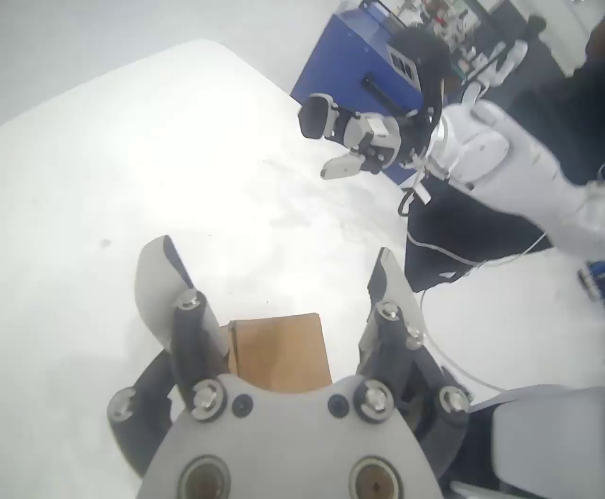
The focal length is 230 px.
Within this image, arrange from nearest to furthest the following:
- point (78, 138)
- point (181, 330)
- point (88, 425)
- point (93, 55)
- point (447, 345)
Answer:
point (181, 330) < point (88, 425) < point (78, 138) < point (93, 55) < point (447, 345)

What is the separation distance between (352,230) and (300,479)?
39.9cm

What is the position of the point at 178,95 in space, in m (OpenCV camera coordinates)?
(-0.185, -0.249, 0.351)

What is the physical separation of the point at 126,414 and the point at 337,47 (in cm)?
66.2

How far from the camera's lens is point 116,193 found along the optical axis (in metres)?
0.250

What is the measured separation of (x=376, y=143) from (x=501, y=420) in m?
0.584

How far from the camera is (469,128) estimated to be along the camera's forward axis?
29.2 cm

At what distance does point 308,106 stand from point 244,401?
0.326 meters

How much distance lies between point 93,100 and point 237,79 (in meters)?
0.264

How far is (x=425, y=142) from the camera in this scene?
28.2cm

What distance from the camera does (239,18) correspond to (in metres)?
1.943

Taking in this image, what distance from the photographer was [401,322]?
0.280 feet

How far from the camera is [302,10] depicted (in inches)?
109.79

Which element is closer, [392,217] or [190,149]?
[190,149]

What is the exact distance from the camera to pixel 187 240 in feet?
0.879

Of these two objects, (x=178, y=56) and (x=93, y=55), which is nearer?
(x=178, y=56)

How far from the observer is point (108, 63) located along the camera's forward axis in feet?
3.634

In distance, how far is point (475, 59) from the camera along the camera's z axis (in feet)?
6.698

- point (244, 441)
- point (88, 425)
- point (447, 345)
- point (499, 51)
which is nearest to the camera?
point (244, 441)

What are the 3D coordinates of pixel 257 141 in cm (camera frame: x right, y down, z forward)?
(-6.2, -19.0, 39.4)

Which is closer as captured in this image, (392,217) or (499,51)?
(392,217)

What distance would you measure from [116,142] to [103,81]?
116mm

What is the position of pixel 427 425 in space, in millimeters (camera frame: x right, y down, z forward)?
(43, 56, 68)
